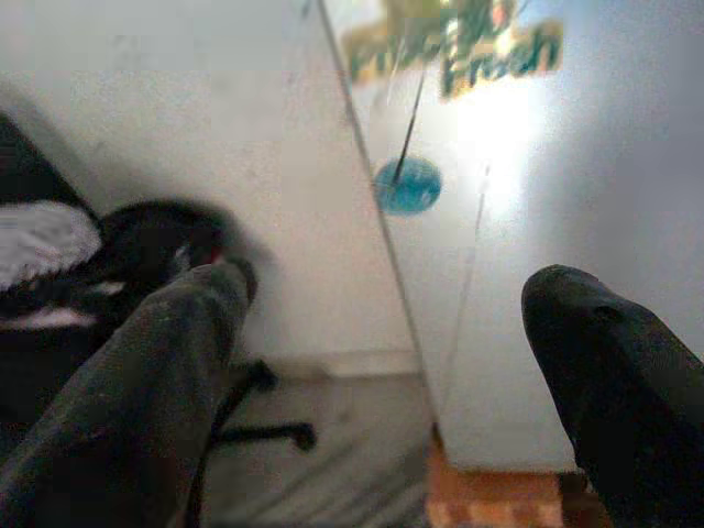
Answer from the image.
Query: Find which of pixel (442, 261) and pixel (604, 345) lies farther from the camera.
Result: pixel (442, 261)
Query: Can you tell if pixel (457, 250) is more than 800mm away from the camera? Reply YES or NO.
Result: NO
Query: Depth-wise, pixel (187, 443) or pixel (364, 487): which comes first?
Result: pixel (187, 443)
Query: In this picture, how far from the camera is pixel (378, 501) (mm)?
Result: 865
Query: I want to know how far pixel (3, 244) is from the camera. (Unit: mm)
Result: 811
